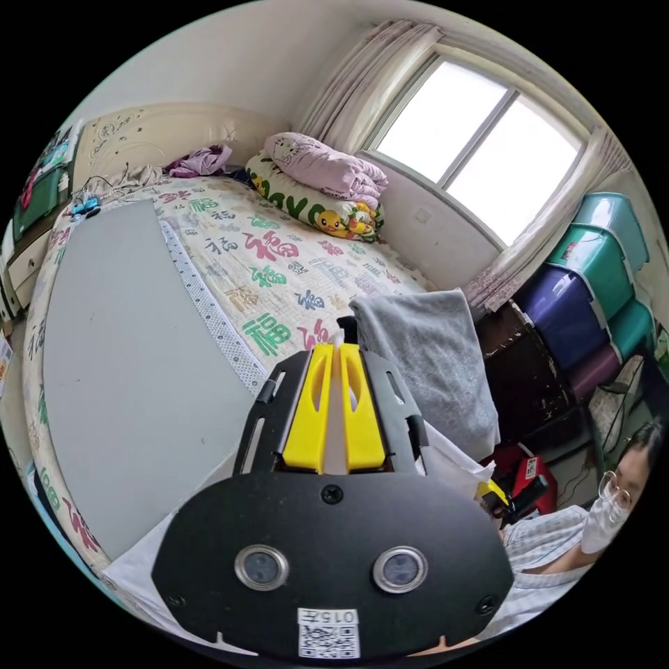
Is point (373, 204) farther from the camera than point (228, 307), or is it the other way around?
point (373, 204)
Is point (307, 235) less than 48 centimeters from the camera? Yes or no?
no
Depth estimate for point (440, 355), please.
35.9 centimeters
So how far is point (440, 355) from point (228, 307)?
50.3 centimeters
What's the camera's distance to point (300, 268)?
69.7 centimeters
